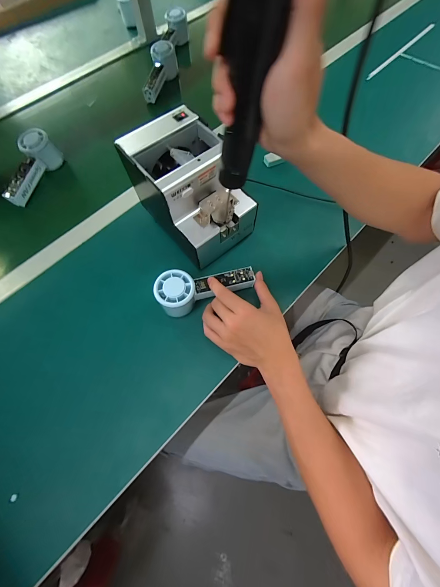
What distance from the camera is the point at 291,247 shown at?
1.509 ft

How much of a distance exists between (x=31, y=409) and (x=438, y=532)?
0.478 meters

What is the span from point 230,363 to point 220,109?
31.2cm

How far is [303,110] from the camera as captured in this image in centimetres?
18.7

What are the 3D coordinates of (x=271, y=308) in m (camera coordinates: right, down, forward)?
(0.079, 0.020, 0.382)

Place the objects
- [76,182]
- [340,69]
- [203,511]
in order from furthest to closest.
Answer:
[203,511], [340,69], [76,182]

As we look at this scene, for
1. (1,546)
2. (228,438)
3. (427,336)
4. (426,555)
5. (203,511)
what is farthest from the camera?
(203,511)

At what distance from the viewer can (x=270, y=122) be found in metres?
0.195

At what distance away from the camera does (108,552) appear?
834 millimetres

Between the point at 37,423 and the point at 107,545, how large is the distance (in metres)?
0.743

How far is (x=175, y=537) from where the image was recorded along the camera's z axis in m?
0.901

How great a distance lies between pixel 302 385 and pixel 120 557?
0.965 meters

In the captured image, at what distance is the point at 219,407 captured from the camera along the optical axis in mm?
584

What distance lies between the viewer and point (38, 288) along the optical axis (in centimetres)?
43.7

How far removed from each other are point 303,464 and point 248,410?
226 millimetres

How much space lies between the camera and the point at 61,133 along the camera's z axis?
0.550 m

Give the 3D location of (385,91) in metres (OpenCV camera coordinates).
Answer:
(0.480, -0.589, 0.682)

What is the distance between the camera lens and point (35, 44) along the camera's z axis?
68.5 cm

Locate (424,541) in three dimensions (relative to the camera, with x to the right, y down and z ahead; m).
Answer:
(0.153, 0.183, 0.199)

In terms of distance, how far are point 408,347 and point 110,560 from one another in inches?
42.03

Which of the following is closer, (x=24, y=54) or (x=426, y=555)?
(x=426, y=555)

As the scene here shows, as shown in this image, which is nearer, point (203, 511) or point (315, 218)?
point (315, 218)

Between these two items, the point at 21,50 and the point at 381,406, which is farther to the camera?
the point at 21,50
